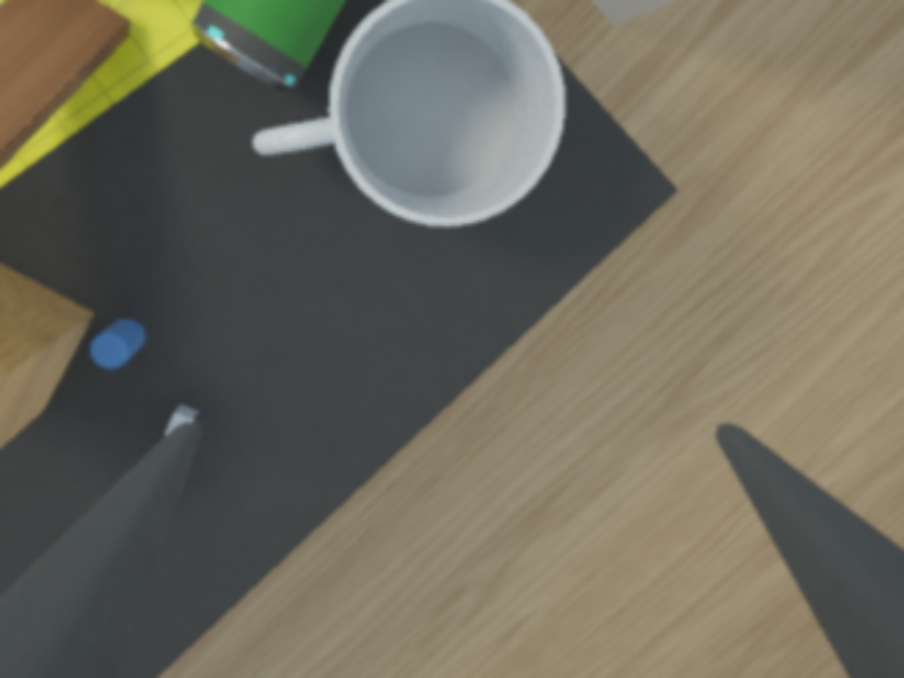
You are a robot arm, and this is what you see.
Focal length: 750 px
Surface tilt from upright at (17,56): 46°
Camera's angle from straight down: 18°
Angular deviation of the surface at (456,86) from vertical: 90°
